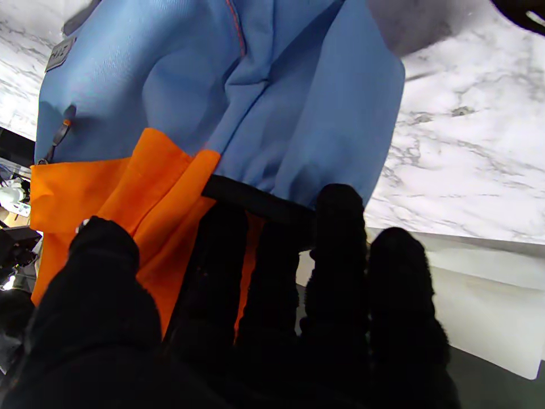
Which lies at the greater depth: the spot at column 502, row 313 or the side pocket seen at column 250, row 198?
The spot at column 502, row 313 is further away.
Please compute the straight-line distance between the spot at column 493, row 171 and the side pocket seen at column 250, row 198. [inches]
Roughly 9.4 in.
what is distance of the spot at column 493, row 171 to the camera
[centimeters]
That's 26.4 cm.
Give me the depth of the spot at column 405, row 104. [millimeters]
It's about 222 mm away.
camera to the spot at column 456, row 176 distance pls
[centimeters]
I'd estimate 29.4 cm.
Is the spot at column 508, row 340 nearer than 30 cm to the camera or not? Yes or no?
No.
